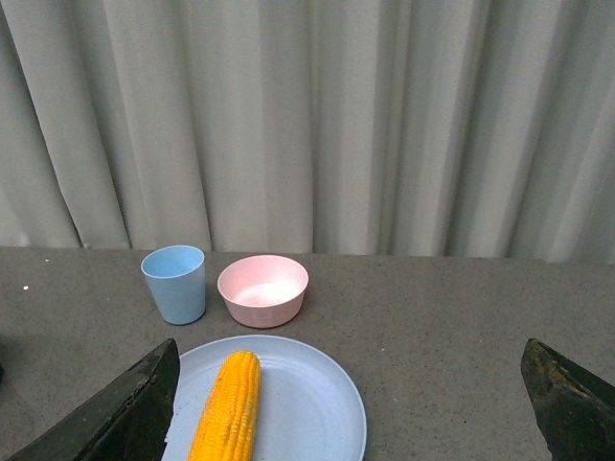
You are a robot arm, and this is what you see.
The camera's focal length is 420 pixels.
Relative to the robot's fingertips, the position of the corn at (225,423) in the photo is lower.
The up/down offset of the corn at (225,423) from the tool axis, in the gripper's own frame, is 0.231 m down.
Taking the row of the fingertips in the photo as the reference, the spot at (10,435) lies below it.
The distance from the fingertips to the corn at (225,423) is 0.290 m.
